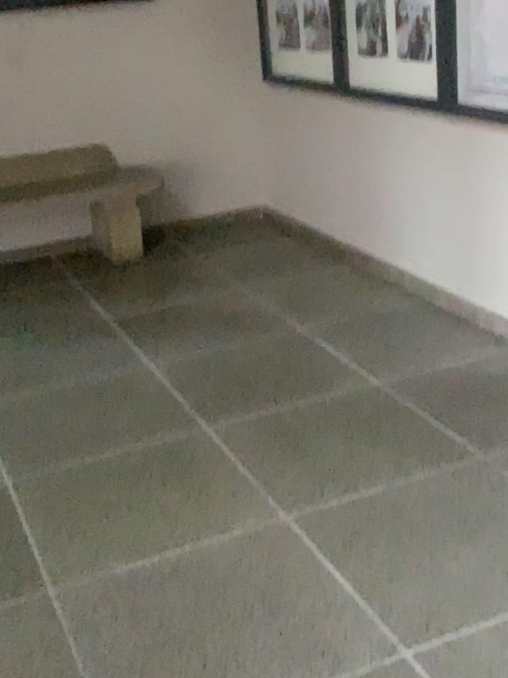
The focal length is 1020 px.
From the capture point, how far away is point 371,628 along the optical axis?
8.31 feet

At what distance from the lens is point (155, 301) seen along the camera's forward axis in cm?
495

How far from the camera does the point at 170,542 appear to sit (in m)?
2.97

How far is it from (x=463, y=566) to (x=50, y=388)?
1.95 meters

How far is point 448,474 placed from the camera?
125 inches

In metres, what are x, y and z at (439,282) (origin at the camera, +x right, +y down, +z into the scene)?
(0.83, -0.25, 4.58)

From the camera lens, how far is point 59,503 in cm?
322

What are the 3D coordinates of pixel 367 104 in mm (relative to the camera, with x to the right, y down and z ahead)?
(541, -1113, 4787)

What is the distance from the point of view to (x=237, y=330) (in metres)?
4.50

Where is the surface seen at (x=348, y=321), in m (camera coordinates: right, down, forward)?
(0.41, -0.08, 4.48)

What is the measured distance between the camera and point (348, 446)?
3.42 m

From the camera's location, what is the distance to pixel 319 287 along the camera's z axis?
493 centimetres

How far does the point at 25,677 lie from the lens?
2.48 meters
